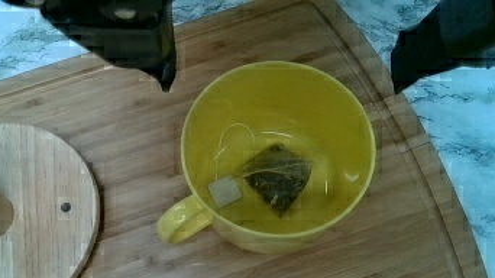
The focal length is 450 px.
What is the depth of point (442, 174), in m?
0.321
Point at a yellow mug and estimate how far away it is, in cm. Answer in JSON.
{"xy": [275, 103], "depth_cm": 30.5}
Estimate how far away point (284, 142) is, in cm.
32.5
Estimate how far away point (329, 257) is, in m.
0.307
